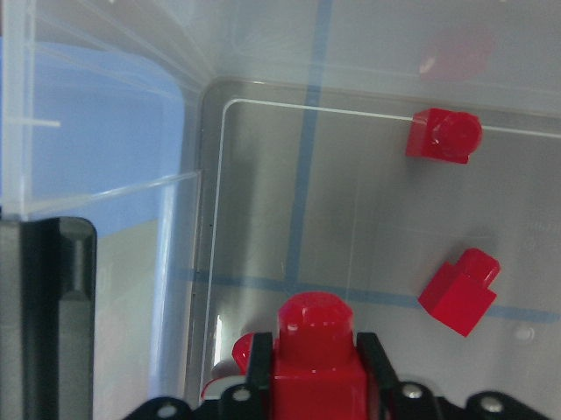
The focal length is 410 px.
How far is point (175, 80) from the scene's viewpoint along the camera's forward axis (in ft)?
0.801

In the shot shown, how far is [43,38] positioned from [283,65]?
0.510 ft

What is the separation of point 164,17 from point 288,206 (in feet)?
0.553

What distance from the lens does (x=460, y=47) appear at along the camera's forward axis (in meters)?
0.205

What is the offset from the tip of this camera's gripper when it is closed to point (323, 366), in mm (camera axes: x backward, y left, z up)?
(27, -1, 7)

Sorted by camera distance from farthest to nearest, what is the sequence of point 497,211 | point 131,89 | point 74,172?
point 497,211 → point 131,89 → point 74,172

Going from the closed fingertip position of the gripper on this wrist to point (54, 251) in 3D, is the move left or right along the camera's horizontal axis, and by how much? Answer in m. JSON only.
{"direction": "left", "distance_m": 0.090}

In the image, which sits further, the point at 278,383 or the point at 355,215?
the point at 355,215

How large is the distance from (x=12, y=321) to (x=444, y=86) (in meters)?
0.267

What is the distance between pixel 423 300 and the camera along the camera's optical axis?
31.5 centimetres

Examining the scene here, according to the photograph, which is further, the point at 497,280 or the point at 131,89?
the point at 497,280

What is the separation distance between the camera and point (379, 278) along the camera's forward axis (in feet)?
1.062

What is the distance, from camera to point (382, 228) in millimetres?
318

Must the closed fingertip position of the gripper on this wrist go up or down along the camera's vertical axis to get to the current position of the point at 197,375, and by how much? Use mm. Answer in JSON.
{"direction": "down", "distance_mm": 82}

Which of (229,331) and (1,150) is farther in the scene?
(229,331)

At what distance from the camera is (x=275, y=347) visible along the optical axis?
0.149 metres

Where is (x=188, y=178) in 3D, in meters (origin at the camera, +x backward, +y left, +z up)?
(-0.297, 0.070, 0.022)

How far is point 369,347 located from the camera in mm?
143

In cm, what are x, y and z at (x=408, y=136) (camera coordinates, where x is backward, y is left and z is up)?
(-30.6, -9.3, 5.5)

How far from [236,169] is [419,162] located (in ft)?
0.460

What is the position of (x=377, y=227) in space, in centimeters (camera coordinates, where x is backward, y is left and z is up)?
(-31.8, -7.3, -1.4)

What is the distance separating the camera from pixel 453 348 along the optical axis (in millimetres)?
330

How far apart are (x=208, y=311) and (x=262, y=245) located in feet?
0.235

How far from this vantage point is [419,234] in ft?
1.041

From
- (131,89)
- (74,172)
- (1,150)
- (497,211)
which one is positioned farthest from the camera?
(497,211)

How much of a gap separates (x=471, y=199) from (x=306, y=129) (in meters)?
0.137

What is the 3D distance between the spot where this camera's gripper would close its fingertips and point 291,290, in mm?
167
